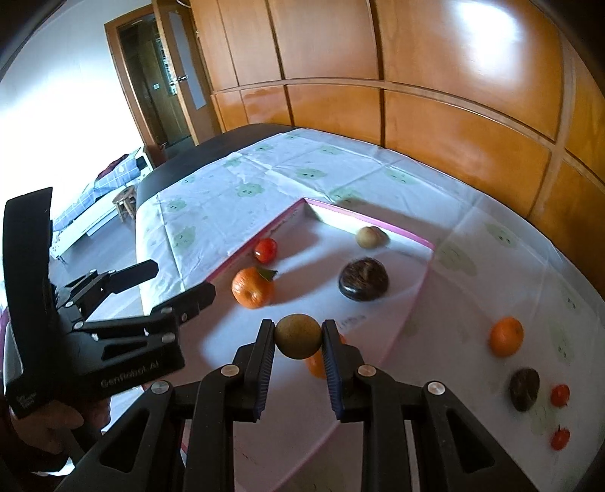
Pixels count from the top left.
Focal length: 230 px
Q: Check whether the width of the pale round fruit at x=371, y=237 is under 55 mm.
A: Yes
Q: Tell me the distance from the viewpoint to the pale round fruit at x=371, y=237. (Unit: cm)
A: About 25.2 cm.
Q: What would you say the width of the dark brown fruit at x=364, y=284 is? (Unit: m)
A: Somewhere near 0.050 m.
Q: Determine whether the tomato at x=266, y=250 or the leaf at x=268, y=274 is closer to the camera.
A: The leaf sits closer.
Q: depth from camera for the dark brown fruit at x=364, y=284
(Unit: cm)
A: Maybe 20.7 cm.
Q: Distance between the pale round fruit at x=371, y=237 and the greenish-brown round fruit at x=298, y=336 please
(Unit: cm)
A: I get 17.8 cm.
